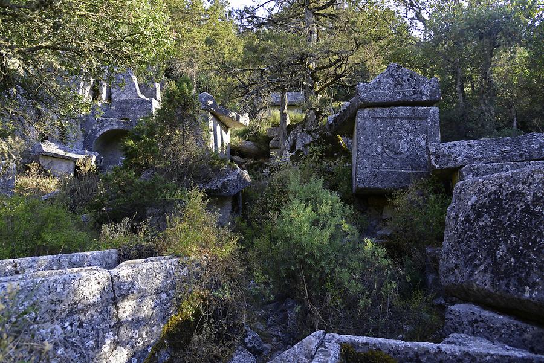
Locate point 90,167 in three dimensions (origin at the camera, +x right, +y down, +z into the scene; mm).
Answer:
(-4060, -311, 9344)

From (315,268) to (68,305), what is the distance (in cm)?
228

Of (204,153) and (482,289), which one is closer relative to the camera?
(482,289)

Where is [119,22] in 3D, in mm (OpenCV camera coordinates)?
(-2193, -2294, 6031)

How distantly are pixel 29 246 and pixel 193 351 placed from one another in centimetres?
221

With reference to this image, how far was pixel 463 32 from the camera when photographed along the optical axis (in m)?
10.6

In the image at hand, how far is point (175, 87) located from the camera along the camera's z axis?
6.38m

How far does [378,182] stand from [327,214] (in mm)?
1788

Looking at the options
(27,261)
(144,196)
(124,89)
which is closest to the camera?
(27,261)

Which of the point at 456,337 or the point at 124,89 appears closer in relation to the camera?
the point at 456,337

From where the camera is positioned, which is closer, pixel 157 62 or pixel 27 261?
pixel 27 261

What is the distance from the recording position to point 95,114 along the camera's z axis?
7164 millimetres

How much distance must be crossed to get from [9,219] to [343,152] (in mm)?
5432

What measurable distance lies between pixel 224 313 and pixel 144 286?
0.95 meters

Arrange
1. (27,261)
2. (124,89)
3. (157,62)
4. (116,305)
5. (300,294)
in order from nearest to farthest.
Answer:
(116,305)
(27,261)
(300,294)
(157,62)
(124,89)

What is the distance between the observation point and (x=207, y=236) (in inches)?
157

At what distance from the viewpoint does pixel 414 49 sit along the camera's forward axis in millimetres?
11883

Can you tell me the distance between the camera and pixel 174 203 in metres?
5.52

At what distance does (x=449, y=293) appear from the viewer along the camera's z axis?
145 inches

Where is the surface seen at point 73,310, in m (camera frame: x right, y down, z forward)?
(-1.14, 0.74, 2.41)

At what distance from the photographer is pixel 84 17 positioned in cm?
596

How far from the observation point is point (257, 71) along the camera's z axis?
1066cm

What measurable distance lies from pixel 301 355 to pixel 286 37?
9.07 meters
